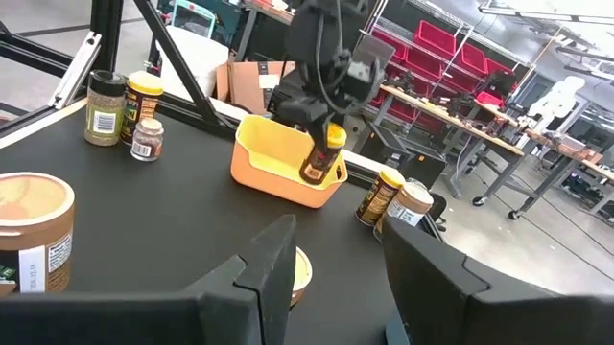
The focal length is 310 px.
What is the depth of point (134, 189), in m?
0.42
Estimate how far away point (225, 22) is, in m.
2.36
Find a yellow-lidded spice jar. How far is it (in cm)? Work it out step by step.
Location: (389, 181)
Opposite edges: (370, 189), (389, 202)
Size in pixels = sqrt((389 - 370)**2 + (202 - 189)**2) = 23 px
Actual size ~ 4.1 cm
Depth = focal length * actual size / size in pixels = 310 * 4.1 / 23 = 55.3 cm
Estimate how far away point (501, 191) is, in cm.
434.0
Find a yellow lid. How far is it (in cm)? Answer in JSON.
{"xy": [144, 81], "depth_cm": 46.6}
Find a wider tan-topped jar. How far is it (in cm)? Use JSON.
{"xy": [36, 195], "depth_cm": 22.8}
